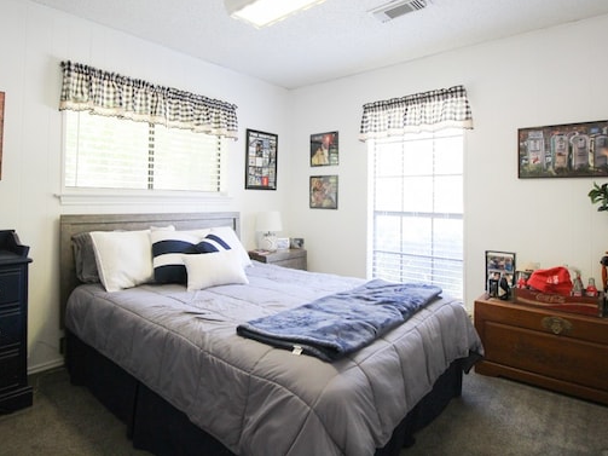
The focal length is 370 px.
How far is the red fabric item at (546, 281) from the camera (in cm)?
264.6
